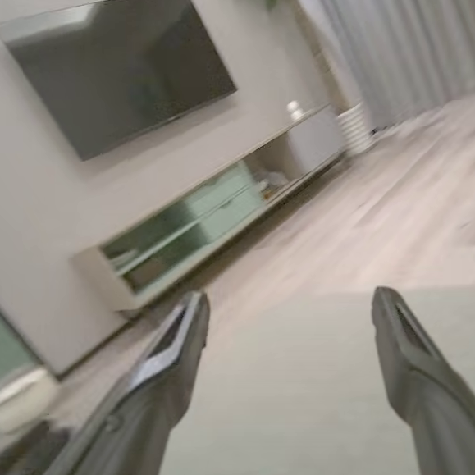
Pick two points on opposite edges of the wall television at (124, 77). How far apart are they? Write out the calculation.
True size ≈ 72.0 cm
Edge pixels: (90, 3), (149, 131)
Apparent size = √((149 − 90)² + (131 − 3)²) = 141 px
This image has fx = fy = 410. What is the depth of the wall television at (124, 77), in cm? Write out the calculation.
Distance = focal length × true size ÷ apparent size = 410 × 72.0 ÷ 141 = 209.4 cm
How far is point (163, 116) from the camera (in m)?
2.346
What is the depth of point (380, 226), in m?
1.675
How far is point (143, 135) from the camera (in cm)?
235.4
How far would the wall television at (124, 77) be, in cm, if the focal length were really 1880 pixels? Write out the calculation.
Distance = focal length × true size ÷ apparent size = 1880 × 72.0 ÷ 141 = 960.0 cm
